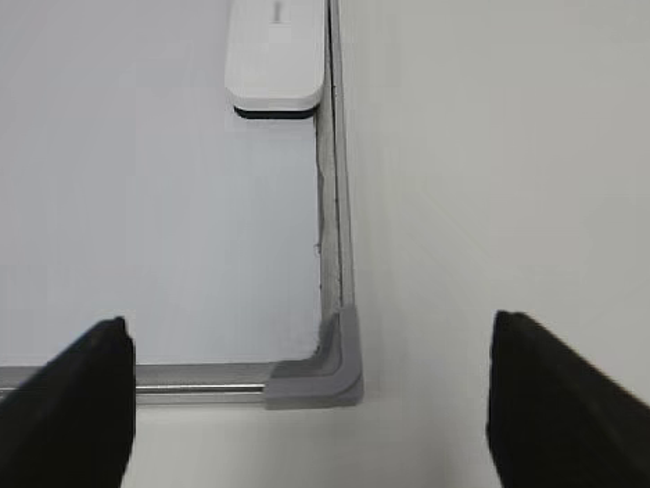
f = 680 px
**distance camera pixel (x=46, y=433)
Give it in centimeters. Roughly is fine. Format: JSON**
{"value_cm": 8}

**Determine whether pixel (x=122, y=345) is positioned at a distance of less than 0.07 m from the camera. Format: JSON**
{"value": false}

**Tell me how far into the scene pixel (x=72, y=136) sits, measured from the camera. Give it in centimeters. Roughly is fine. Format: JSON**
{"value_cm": 43}

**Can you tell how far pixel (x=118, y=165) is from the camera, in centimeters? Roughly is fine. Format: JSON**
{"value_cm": 41}

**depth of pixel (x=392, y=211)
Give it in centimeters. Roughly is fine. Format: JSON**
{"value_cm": 41}

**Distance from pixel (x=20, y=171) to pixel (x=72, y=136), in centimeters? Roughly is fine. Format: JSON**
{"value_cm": 4}

